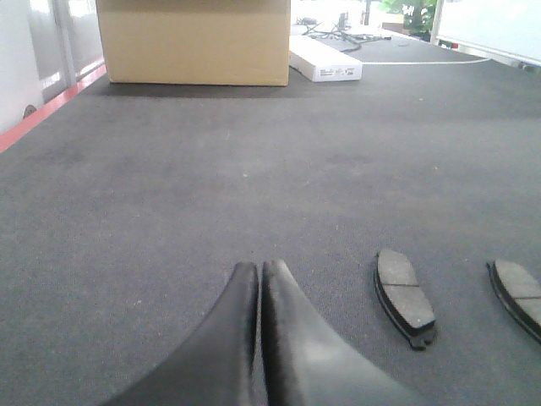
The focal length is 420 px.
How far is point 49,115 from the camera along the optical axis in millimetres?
828

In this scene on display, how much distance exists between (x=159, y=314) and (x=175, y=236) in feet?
0.372

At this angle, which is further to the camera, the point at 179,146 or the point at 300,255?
the point at 179,146

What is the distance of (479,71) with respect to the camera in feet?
4.234

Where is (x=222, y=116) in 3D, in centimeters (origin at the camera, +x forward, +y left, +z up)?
(83.6, 7.4, 13.9)

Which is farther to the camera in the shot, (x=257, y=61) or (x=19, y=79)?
(x=257, y=61)

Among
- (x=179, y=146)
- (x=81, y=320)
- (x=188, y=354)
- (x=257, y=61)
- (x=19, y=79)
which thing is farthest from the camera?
(x=257, y=61)

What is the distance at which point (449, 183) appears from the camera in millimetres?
565

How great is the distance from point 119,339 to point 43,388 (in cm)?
5.6

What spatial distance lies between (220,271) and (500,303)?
0.801 feet

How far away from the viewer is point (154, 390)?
0.064 metres

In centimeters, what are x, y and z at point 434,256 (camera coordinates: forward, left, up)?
(41.5, -17.3, -7.1)

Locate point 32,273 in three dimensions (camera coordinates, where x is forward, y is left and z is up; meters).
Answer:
(0.382, 0.206, -0.080)

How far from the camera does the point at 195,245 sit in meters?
0.426

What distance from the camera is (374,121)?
0.818 meters

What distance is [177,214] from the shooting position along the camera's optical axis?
1.578 feet

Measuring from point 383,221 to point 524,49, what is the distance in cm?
124.3

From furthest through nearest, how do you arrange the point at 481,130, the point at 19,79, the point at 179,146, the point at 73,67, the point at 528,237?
the point at 73,67 → the point at 19,79 → the point at 481,130 → the point at 179,146 → the point at 528,237

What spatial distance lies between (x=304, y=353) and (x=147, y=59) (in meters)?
1.069

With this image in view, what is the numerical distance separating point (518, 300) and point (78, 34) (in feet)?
4.016

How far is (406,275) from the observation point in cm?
36.8

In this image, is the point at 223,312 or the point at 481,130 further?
the point at 481,130

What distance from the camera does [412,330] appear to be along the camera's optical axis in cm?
31.5
